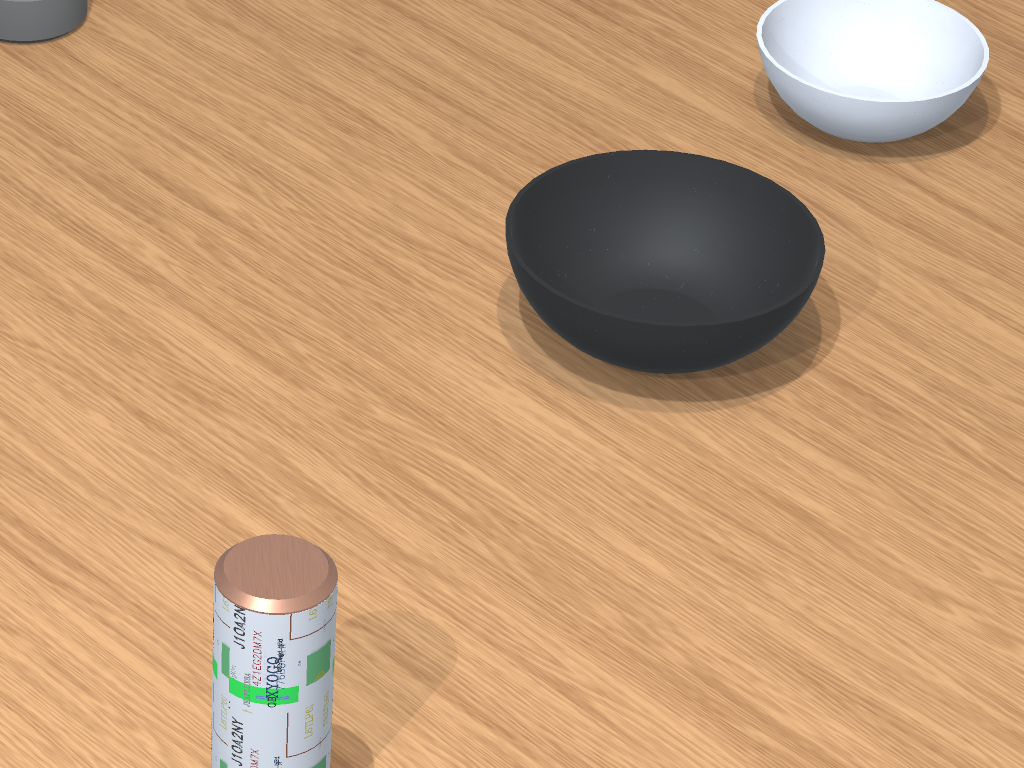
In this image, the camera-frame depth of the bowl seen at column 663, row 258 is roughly 1.92 m.
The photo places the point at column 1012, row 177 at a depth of 2.04 m.
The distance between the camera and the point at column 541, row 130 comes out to 2.05 m.
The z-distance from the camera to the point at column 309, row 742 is 1.52 m.
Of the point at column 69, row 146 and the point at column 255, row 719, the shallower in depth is the point at column 255, row 719.
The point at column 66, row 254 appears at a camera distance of 1.91 m.
